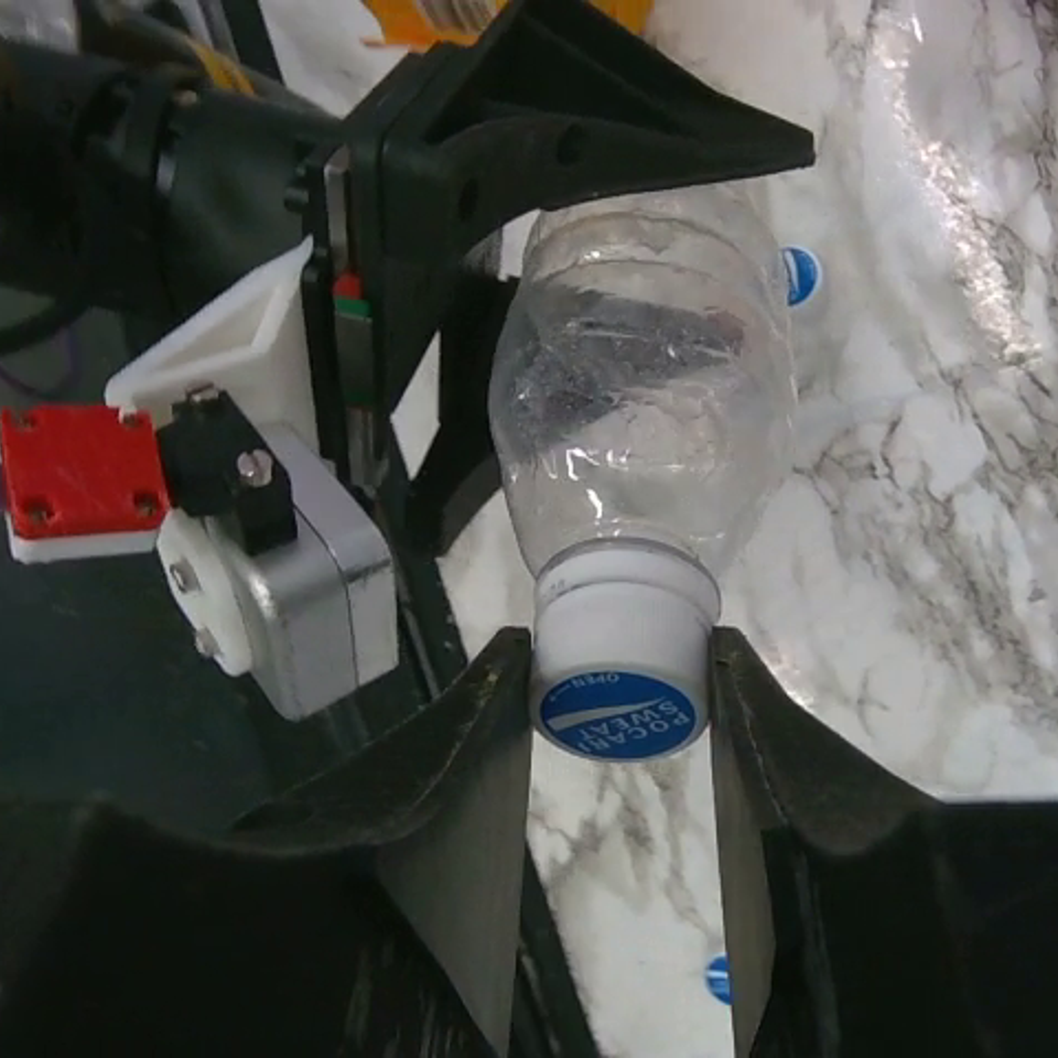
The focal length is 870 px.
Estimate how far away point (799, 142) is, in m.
0.213
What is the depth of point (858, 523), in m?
0.379
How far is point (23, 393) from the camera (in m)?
0.554
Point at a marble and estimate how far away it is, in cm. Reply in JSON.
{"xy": [1054, 560], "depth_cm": 35.2}
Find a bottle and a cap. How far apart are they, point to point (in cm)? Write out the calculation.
Bottle: pixel (642, 395), depth ≈ 16.5 cm
Cap: pixel (627, 611), depth ≈ 13.5 cm
Gap across the image ≈ 3.8 cm
Depth gap = 16.5 - 13.5 = 3.0 cm
Straight-line distance = √(gap across the image² + depth gap²) = √(3.8² + 3.0²) = 4.8 cm
